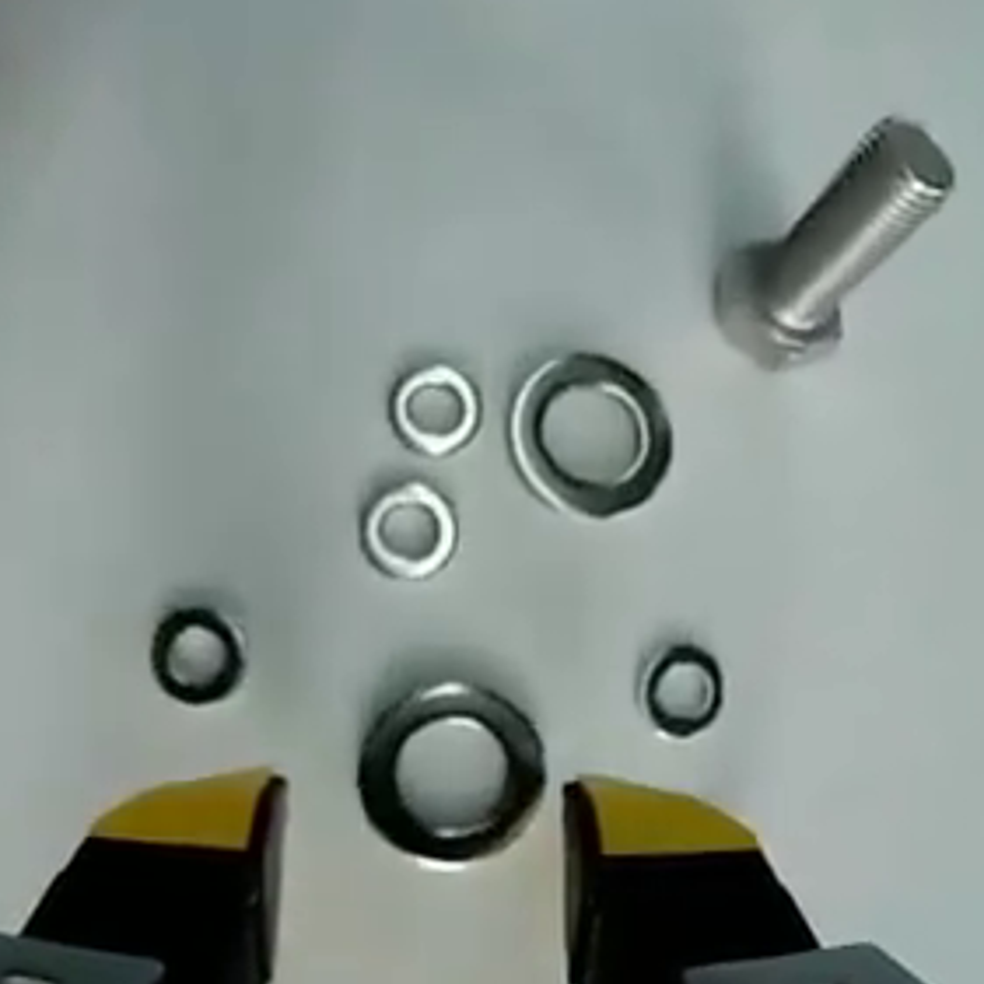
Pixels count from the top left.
the small washer at column 407, row 565 width (real): 1.8 cm
lens-to-large bolt distance: 14.1 cm
